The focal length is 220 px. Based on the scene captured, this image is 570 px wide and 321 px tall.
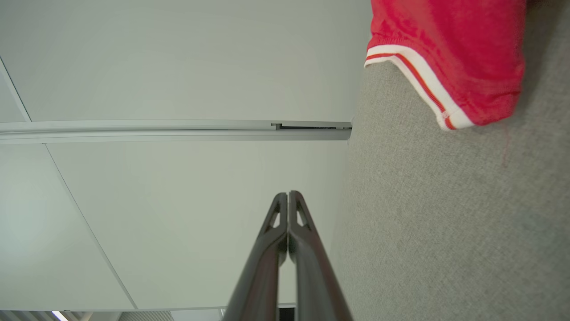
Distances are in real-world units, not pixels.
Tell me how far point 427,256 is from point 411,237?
25mm

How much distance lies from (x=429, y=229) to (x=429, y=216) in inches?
0.43

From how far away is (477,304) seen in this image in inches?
5.42

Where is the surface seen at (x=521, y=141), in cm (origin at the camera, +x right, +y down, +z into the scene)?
(13.5, -1.1, 11.8)

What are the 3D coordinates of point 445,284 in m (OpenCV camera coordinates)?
(0.127, 0.097, 0.167)

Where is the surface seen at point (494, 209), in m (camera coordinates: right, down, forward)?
(0.131, 0.030, 0.132)

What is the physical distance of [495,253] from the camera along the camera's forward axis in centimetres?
12.8

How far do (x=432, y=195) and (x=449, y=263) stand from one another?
5.5 centimetres

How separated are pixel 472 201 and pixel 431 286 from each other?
0.086 m

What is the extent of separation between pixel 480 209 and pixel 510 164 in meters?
0.035

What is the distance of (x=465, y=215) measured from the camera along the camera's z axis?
6.05 inches

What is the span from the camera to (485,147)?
14.1cm

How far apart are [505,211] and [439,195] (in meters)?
0.057

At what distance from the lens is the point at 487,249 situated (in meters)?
0.134

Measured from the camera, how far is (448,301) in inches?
6.41

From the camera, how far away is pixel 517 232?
116mm

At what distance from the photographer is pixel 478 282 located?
0.139m

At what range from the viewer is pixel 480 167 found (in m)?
0.144
